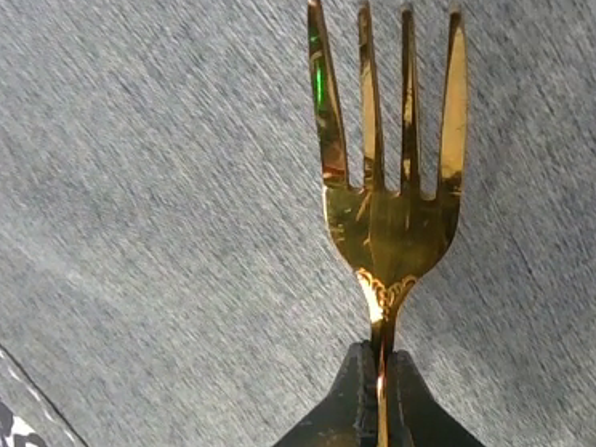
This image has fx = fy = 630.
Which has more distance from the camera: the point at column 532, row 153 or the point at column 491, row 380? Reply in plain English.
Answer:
Of the point at column 491, row 380 and the point at column 532, row 153, the more distant from the viewpoint is the point at column 491, row 380.
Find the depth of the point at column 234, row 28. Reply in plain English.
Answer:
Looking through the camera, the point at column 234, row 28 is about 6.1 inches away.
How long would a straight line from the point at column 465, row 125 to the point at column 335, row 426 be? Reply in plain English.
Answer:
The direct distance between the point at column 465, row 125 and the point at column 335, row 426 works out to 2.5 inches.
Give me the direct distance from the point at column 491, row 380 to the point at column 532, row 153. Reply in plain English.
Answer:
The distance from the point at column 491, row 380 to the point at column 532, row 153 is 2.3 inches.
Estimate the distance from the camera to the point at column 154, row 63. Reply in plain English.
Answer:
Relative to the camera, the point at column 154, row 63 sits at a depth of 6.8 inches.
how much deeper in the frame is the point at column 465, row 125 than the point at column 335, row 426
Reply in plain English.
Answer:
How much farther the point at column 465, row 125 is than the point at column 335, row 426 from the camera: 1.1 inches.
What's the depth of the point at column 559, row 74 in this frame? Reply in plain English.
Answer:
Looking through the camera, the point at column 559, row 74 is about 4.5 inches away.
